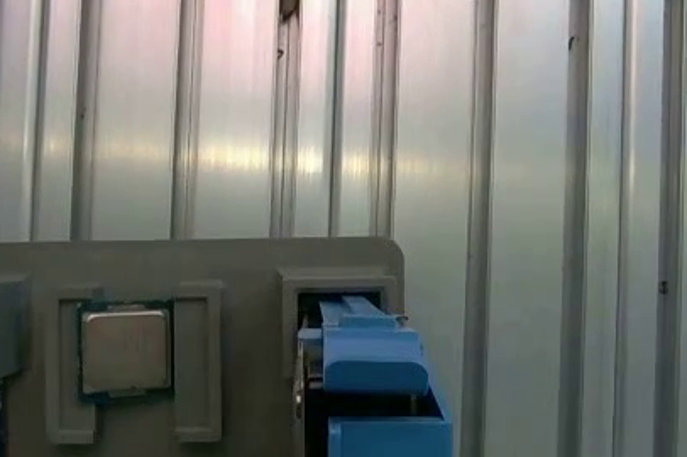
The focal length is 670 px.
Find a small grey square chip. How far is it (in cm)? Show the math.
Location: (122, 337)
Edge pixels: (82, 350), (168, 350)
Apparent span = 168 - 82 = 86 px
Real span ~ 3.1 cm
Depth = focal length * real span / apparent span = 670 * 3.1 / 86 = 24.2 cm
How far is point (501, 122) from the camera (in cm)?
27.6
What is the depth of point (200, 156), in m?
0.271
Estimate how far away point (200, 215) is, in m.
0.269
